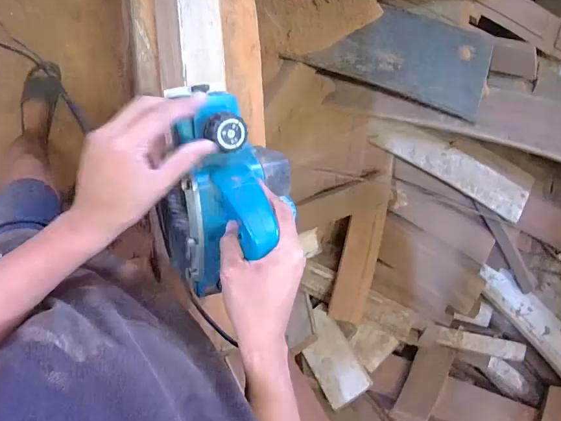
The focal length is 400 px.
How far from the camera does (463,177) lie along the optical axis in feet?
4.266

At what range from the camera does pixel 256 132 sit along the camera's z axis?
65.3 cm

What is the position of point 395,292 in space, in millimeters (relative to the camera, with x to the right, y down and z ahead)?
(454, 298, 1470)

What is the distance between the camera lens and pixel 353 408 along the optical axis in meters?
1.342

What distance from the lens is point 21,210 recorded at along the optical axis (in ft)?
1.907

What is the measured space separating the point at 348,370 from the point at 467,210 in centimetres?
71.4

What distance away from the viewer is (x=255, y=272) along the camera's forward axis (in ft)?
1.201

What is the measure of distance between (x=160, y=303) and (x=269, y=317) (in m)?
0.158

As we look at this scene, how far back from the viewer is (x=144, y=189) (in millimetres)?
341

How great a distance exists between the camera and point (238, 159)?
1.404 feet

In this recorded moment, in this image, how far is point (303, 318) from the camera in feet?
4.743

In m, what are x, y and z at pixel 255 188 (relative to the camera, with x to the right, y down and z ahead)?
(-0.025, -0.022, 0.399)

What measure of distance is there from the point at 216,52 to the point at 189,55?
32mm

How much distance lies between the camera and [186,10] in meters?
0.416

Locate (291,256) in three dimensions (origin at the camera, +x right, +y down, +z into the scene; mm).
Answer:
(11, 43, 375)

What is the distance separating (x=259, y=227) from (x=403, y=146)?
114.1 cm
